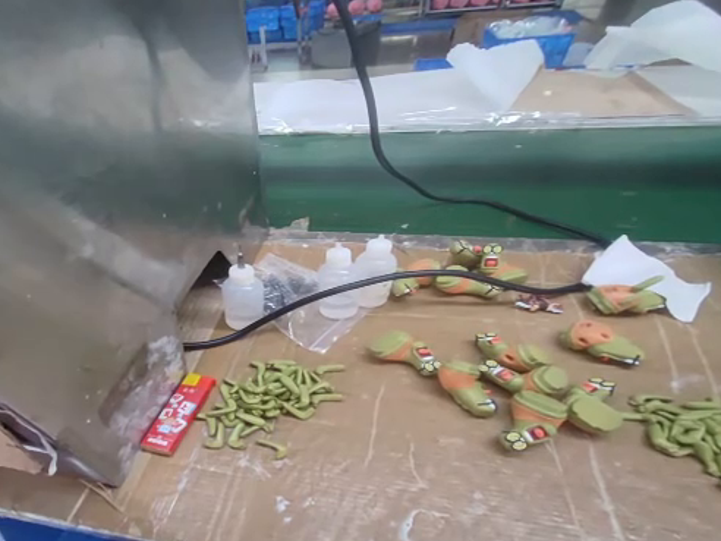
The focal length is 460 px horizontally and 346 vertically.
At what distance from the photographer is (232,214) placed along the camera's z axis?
42.1 cm

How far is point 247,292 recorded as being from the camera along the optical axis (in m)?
0.376

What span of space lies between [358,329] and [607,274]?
0.229 meters

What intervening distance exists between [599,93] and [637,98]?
0.062 m

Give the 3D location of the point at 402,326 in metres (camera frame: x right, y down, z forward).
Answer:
(0.035, 0.068, 0.429)

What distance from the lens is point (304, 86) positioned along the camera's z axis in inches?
41.91

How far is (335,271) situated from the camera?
1.302 ft

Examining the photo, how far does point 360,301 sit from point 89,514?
1.014ft

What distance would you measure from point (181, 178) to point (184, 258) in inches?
2.96

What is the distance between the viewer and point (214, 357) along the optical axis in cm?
37.2

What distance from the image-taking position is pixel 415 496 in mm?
283

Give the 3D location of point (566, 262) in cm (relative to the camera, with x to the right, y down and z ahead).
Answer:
(19.2, -0.4, 52.2)

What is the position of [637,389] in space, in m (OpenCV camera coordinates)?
(0.196, 0.119, 0.381)

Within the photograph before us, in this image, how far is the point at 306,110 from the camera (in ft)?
3.071

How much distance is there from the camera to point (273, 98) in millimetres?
986

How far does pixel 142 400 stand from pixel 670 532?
33.3 cm

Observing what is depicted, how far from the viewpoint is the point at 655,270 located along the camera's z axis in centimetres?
48.4
